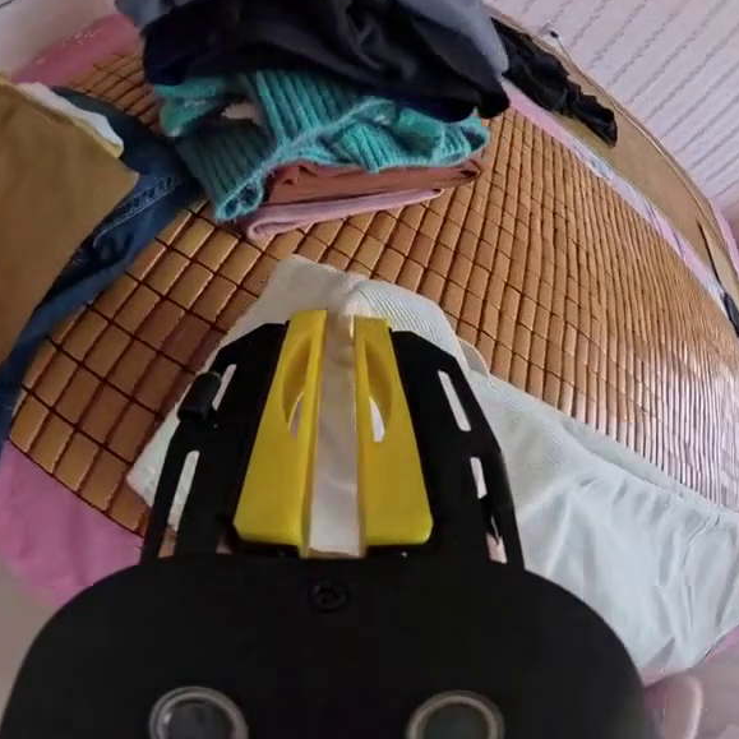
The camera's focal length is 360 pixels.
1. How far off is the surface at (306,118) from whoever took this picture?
19.8 centimeters
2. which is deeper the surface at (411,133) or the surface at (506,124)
the surface at (506,124)
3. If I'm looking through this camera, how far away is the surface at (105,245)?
21.7 centimeters
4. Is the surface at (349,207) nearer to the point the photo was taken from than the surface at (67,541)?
no
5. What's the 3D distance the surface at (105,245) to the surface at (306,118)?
18.2 centimeters
